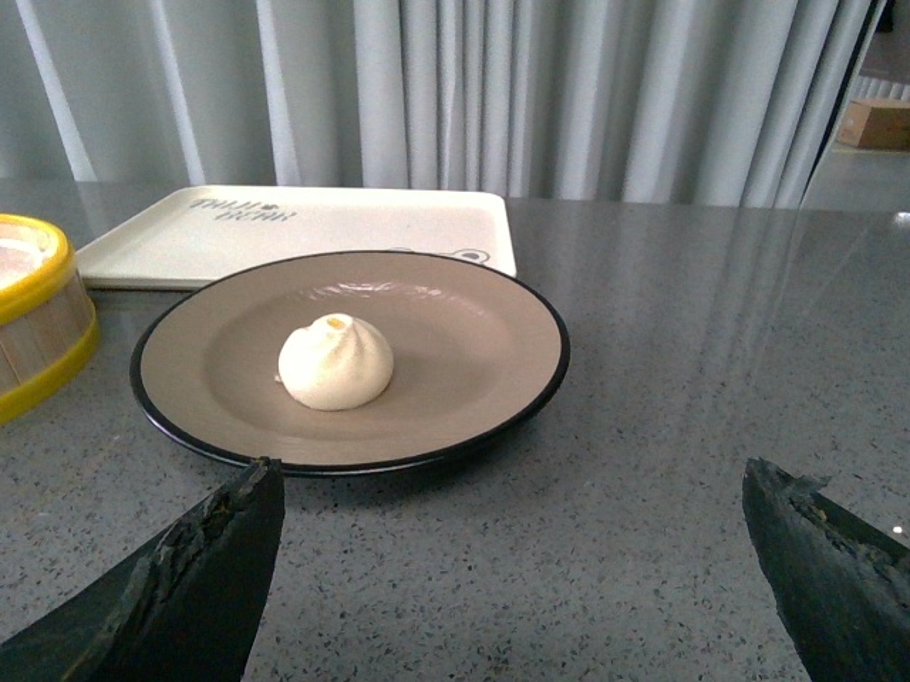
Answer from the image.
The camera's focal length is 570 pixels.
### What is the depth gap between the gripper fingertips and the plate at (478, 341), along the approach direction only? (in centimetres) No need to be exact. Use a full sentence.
The fingertips would draw even with the plate at (478, 341) after a forward move of 22 cm.

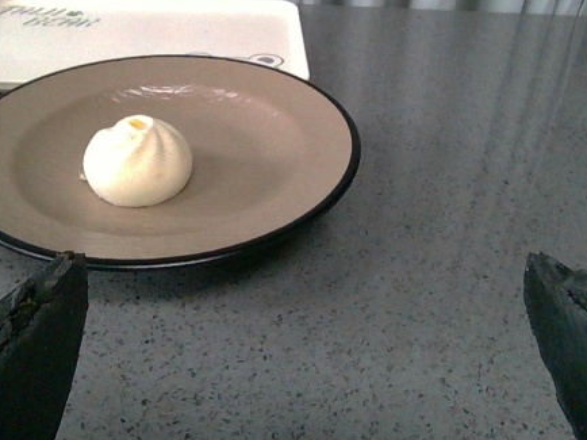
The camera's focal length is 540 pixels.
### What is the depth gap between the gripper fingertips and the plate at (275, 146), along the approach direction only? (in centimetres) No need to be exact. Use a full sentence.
The fingertips would draw even with the plate at (275, 146) after a forward move of 22 cm.

